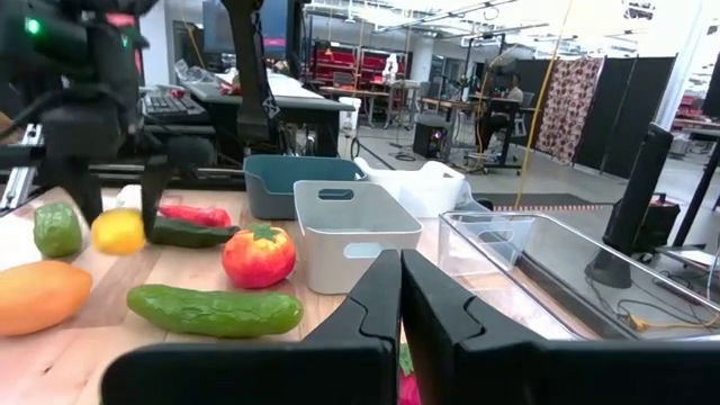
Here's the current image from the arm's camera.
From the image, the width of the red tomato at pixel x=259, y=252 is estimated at eight centimetres.
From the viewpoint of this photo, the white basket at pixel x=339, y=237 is thirty-nine centimetres away.
